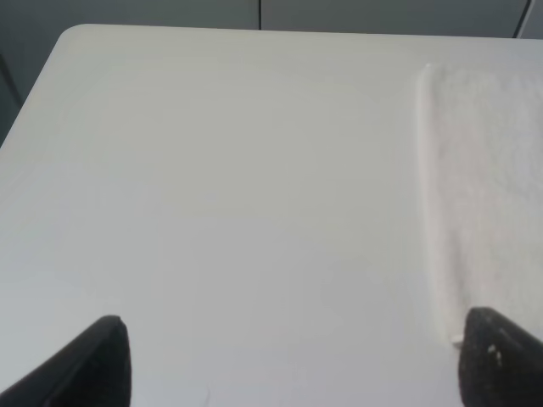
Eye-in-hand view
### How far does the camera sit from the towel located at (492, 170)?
About 48.9 cm.

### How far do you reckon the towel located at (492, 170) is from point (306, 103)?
About 20.6 cm.

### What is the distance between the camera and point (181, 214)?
About 47.2 cm.

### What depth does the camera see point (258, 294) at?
About 41.9 cm.

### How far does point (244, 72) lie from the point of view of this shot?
About 61.4 cm.

